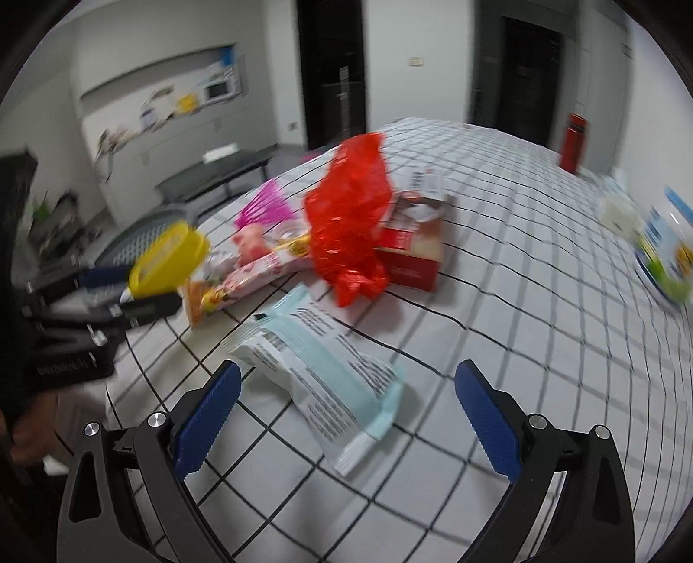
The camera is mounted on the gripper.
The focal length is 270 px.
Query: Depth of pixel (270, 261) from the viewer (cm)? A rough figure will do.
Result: 22
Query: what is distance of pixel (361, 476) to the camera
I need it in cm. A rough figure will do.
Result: 13
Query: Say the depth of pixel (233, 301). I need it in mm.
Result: 209
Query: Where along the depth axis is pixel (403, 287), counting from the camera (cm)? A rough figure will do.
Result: 22
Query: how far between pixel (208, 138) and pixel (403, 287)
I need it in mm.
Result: 2835
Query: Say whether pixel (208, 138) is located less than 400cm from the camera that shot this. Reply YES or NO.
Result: YES
